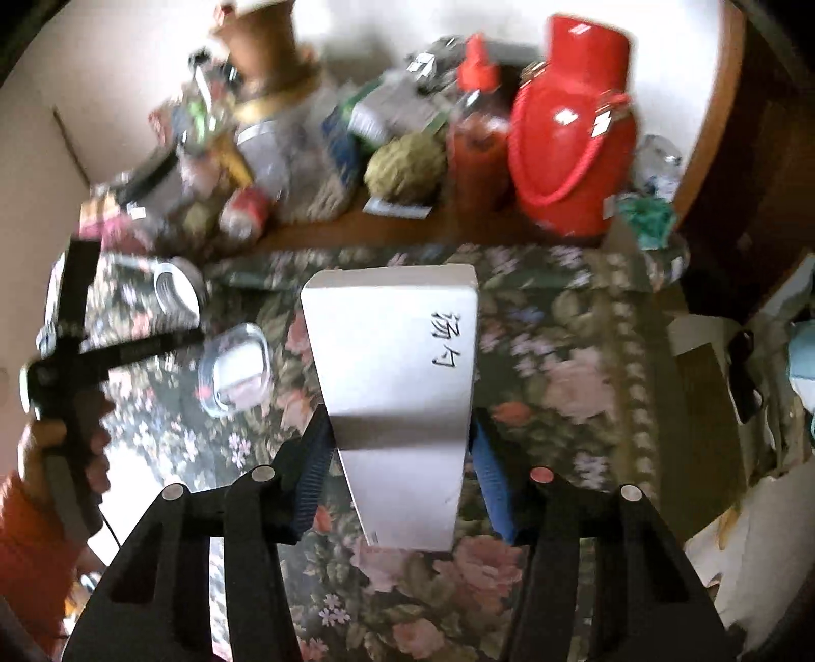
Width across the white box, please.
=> Approximately 0.049 m
